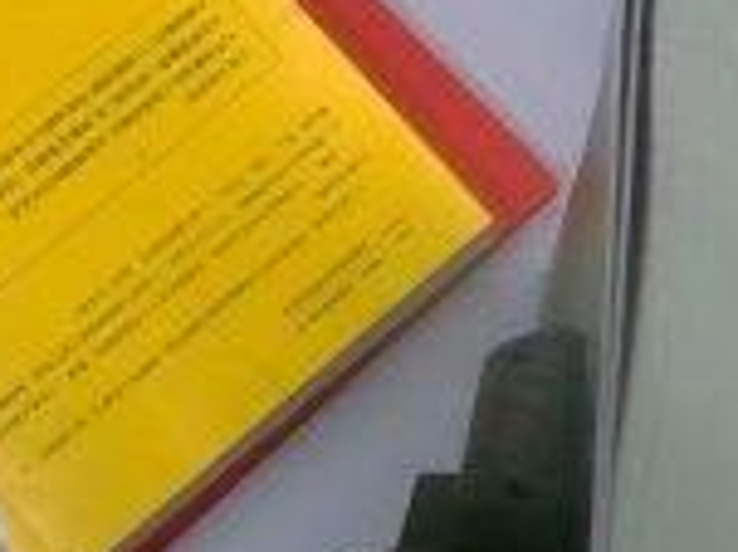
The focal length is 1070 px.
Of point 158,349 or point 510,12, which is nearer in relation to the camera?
point 158,349

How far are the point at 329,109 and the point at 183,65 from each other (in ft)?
0.132

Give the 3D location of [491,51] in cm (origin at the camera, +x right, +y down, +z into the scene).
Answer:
(3.7, -6.6, 31.7)

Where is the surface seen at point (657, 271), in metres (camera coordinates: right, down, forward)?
(0.019, 0.000, 0.068)

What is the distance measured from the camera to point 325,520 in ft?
0.966

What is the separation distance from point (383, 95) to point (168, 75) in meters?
0.056

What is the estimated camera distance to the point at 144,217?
28.8 cm

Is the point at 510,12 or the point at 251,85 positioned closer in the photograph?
the point at 251,85

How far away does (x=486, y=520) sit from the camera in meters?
0.078

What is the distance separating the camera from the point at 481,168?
298mm

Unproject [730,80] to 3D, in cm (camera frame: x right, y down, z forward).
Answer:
(2.4, -1.3, 6.8)

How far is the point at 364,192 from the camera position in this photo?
281mm

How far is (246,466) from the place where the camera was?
293 millimetres

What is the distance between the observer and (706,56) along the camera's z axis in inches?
2.69

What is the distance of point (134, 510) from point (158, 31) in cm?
12.4

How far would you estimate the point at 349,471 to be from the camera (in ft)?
0.971

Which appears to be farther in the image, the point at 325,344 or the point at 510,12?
the point at 510,12

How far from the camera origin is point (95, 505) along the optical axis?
0.901ft

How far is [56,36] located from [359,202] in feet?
0.302

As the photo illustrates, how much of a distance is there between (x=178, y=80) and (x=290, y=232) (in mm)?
51
